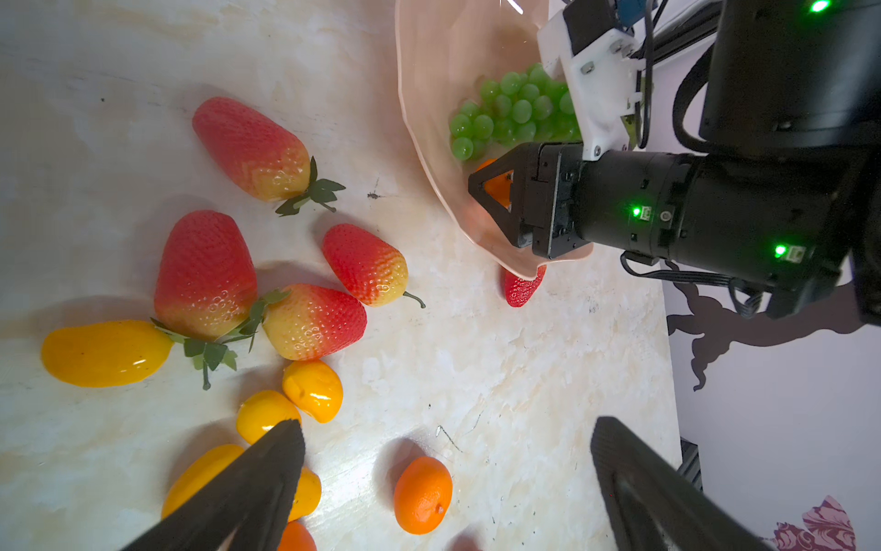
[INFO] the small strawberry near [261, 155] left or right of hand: left
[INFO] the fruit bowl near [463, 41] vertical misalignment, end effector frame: 13 cm up
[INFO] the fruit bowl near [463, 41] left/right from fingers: 2 cm right
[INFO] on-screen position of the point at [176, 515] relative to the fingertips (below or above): below
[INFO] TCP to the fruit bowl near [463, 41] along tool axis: 26 cm
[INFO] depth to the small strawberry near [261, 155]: 16 cm
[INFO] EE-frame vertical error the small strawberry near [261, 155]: 6 cm up
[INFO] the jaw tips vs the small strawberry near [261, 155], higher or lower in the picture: lower
